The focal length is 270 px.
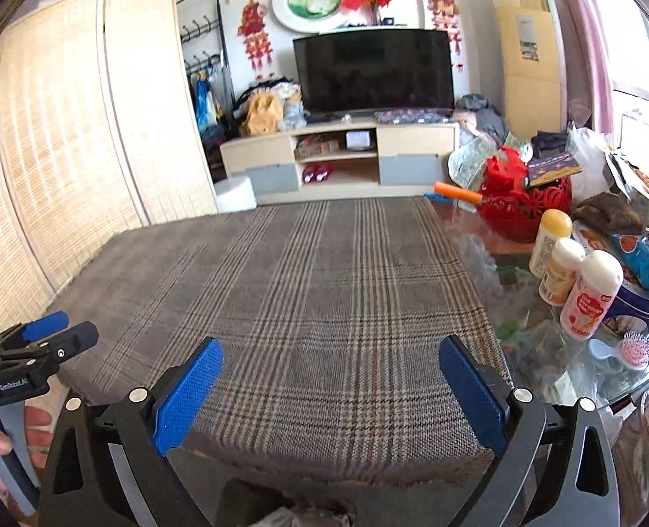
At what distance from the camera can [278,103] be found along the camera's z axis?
4.818 ft

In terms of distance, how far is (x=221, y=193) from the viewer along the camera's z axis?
137.6cm

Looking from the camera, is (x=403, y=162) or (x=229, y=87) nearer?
(x=403, y=162)

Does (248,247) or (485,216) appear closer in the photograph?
(485,216)

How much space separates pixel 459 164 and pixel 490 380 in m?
1.615

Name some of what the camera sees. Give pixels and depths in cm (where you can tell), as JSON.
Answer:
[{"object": "red openwork basket", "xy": [521, 201], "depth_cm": 31.8}, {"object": "small pink hairbrush", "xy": [634, 354]}]

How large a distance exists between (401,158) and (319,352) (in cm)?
142.2

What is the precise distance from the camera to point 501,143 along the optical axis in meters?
1.307

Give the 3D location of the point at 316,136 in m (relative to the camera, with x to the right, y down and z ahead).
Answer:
(-0.050, -0.803, 1.566)

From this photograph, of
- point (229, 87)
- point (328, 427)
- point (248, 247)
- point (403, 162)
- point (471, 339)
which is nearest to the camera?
point (328, 427)

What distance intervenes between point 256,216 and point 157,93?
33.35 inches

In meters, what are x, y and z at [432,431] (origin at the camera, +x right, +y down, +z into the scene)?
(0.094, 0.146, 0.186)

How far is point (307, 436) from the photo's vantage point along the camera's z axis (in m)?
0.202

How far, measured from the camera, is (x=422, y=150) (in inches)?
54.11

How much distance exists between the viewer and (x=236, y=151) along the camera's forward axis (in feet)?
5.077

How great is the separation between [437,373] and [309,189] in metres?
1.544

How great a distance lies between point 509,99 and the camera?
3.882 feet

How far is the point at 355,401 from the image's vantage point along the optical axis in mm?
226
